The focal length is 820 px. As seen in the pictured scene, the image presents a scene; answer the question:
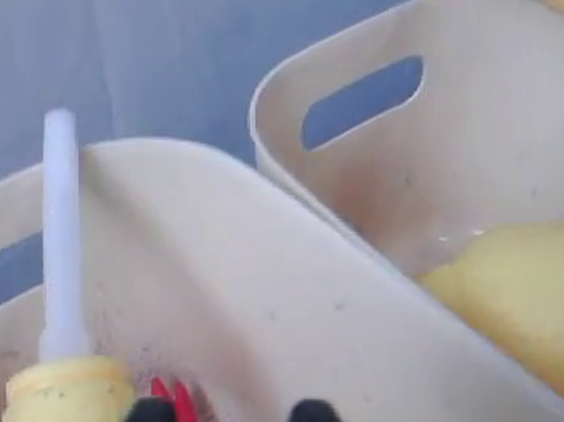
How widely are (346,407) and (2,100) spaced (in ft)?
0.864

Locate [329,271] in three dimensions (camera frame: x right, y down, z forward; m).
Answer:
(0.016, 0.020, 0.278)

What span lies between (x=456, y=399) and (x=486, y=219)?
22.9 centimetres

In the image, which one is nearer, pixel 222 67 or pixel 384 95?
pixel 384 95

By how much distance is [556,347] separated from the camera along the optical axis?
273mm

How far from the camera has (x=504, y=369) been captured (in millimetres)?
233

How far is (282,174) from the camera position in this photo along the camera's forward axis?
0.958 feet

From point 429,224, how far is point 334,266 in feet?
0.675

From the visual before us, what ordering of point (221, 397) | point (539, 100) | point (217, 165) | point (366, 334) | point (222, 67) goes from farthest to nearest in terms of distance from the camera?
point (222, 67), point (539, 100), point (221, 397), point (217, 165), point (366, 334)

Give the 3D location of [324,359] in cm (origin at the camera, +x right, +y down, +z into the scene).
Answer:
(1.6, 5.5, 30.2)

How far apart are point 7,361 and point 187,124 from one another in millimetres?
261

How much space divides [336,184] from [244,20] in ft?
0.593

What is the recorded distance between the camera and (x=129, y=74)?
19.50 inches

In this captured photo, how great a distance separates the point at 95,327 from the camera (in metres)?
0.350

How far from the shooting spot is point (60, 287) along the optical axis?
0.265m

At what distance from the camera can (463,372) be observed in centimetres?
24.6

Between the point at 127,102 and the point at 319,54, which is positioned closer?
the point at 319,54

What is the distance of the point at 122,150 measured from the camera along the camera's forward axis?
0.303 metres

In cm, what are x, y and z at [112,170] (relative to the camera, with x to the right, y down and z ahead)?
(-6.4, -1.5, 30.6)

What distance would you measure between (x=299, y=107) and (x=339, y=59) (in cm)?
2.8

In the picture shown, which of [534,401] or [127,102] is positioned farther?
[127,102]

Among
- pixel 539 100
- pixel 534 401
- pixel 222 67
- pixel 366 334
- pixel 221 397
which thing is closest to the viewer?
pixel 534 401

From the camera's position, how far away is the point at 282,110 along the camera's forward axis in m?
0.350
